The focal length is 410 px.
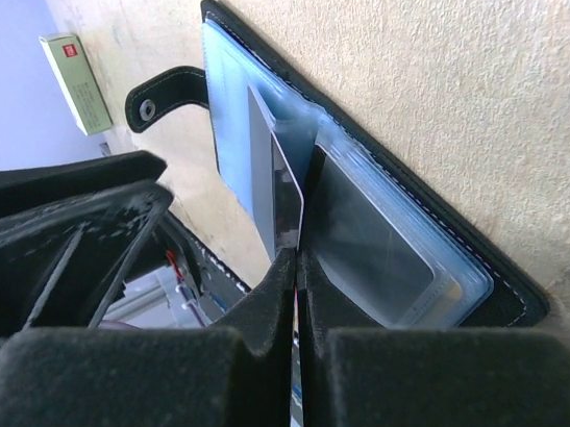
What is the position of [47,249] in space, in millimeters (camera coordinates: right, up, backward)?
(-90, -14, -157)

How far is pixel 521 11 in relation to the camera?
0.232 ft

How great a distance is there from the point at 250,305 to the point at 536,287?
0.065 metres

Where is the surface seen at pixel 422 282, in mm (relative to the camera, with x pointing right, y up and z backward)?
(38, -19, -112)

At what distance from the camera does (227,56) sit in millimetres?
154

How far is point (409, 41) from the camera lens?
0.094 metres

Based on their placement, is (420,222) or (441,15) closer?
(441,15)

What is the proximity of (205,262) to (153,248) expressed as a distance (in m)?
0.112

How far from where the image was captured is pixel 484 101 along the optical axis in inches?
3.31

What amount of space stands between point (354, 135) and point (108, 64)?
1.140 feet

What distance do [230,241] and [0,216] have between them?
147 millimetres

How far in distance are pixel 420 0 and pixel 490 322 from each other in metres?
0.077

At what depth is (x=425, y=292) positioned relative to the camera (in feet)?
0.369

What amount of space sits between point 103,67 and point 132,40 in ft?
0.499

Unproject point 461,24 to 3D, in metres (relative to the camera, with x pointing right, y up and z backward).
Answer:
(0.036, 0.038, -0.081)

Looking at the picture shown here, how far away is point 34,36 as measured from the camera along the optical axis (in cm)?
59.5

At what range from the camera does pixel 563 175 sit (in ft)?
0.251

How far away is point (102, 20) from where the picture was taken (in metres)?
0.334

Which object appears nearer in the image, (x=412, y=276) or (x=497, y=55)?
(x=497, y=55)

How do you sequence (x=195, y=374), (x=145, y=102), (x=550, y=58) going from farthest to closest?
(x=145, y=102), (x=550, y=58), (x=195, y=374)

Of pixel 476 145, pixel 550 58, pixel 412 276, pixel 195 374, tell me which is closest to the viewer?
pixel 195 374

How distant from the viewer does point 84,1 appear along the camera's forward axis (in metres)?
0.361

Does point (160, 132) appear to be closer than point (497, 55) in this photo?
No
